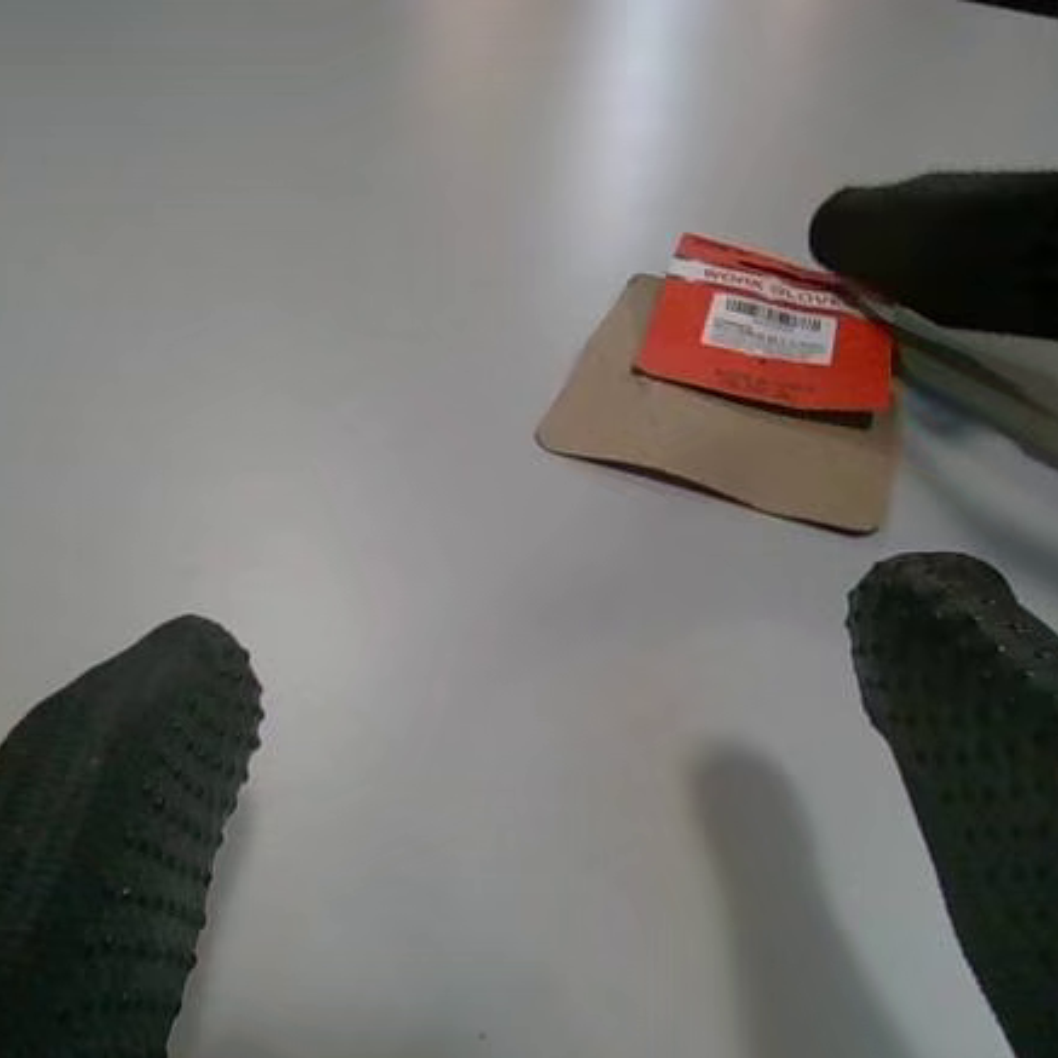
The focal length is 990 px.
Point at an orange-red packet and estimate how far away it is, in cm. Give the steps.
Pixel: (759, 328)
Opposite edges: (657, 301), (888, 365)
Size in the image = sqrt((888 - 657)^2 + (365 - 301)^2) = 240 px
Physical size: about 5.4 cm
Depth = focal length * physical size / size in the image = 990 * 5.4 / 240 = 22.3 cm
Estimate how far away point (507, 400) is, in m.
0.21
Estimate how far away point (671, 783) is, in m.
0.14
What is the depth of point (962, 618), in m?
0.08
